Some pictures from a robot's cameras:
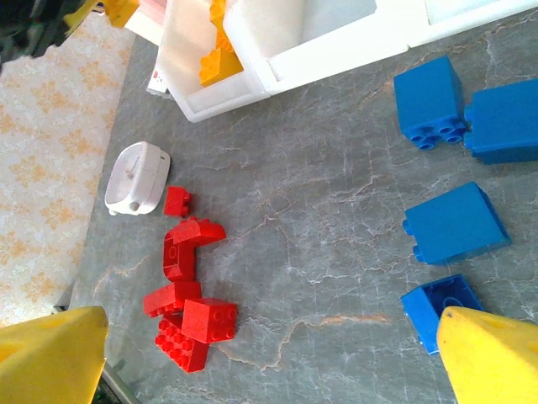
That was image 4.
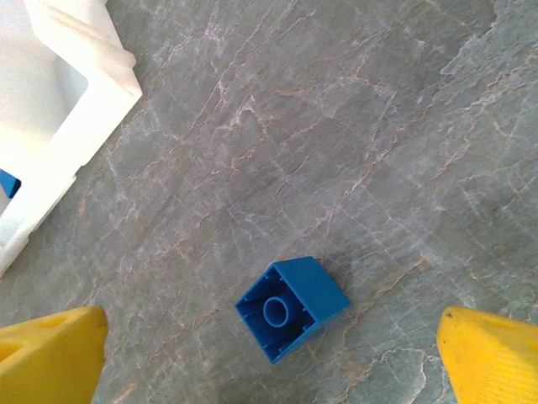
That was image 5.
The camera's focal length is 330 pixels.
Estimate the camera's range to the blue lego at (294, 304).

146 millimetres from the camera.

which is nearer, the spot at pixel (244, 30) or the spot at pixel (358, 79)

Pretty sure it's the spot at pixel (358, 79).

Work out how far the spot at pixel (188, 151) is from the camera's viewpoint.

The depth is 241 millimetres.

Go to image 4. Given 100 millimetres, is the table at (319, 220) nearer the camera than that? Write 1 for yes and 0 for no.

0

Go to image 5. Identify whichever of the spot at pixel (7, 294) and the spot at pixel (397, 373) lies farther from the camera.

My answer is the spot at pixel (7, 294).

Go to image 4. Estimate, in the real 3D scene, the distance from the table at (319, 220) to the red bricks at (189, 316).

Estimated: 149 millimetres.

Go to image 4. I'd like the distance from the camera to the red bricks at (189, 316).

The depth is 298 millimetres.

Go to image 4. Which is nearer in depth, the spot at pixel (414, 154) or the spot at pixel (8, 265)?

The spot at pixel (414, 154) is closest.

